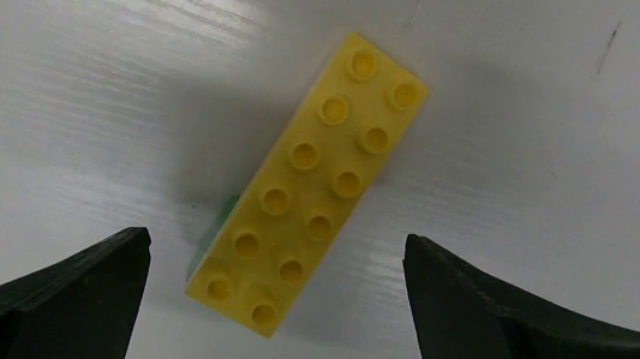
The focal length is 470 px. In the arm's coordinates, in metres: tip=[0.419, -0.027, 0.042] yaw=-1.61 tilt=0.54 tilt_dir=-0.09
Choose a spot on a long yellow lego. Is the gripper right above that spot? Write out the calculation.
Long yellow lego: at (311, 184)
Going straight down, the gripper lands at: (273, 243)
Offset right in the image ≈ 0.012 m
Offset up in the image ≈ 0.018 m
Image right, in the arm's axes = (cos(yaw), sin(yaw)) = (cos(-1.61), sin(-1.61)) = (-0.039, -0.999)
Image up, in the arm's axes = (-sin(yaw), cos(yaw)) = (0.999, -0.039)
Move = offset right * image right + offset up * image up = 0.012 * (-0.039, -0.999) + 0.018 * (0.999, -0.039) = (0.018, -0.013) m
Target = tip + move = (0.419, -0.027) + (0.018, -0.013) = (0.437, -0.040) m
Length of the move = sqrt(0.018^2 + (-0.013)^2) = 0.022 m
Lined up (within 0.02 m)? 0.022 >= 0.02, so no
